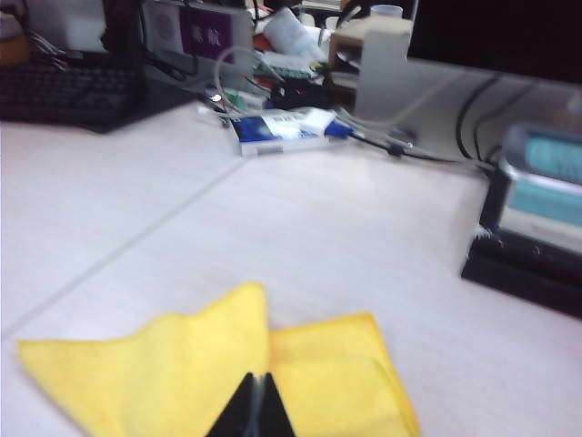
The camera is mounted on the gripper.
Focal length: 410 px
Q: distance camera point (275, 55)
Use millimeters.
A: 784
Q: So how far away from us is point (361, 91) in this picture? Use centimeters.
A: 66.5
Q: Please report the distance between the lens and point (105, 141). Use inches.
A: 25.1
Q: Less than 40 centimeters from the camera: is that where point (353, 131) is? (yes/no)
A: no
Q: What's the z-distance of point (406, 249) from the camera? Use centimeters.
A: 45.7
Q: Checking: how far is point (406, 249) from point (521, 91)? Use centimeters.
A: 28.8
